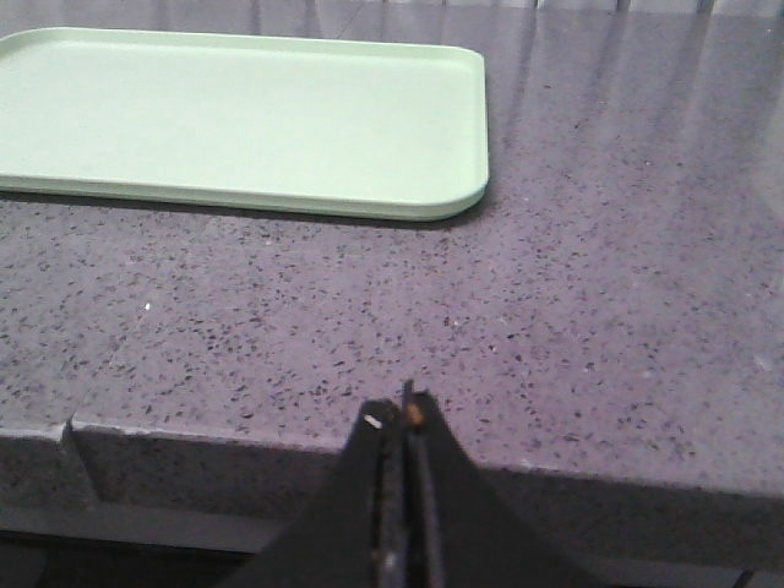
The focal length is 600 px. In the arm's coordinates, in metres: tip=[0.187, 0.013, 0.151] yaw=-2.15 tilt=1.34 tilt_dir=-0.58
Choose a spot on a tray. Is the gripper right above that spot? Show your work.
Tray: pixel (303, 125)
Where the gripper would land: (406, 579)
Error right in the picture ~ -0.055 m
Error up in the picture ~ 0.277 m
Picture right, in the arm's axes = (cos(yaw), sin(yaw)) = (cos(-2.15), sin(-2.15)) = (-0.547, -0.837)
Picture up, in the arm's axes = (-sin(yaw), cos(yaw)) = (0.837, -0.547)
Move = error right * picture right + error up * picture up = -0.055 * (-0.547, -0.837) + 0.277 * (0.837, -0.547) = (0.262, -0.105) m
Target = tip + move = (0.187, 0.013) + (0.262, -0.105) = (0.449, -0.092) m
Length of the move = sqrt(0.262**2 + (-0.105)**2) = 0.282 m
Lined up (within 0.02 m)? 0.282 >= 0.02, so no
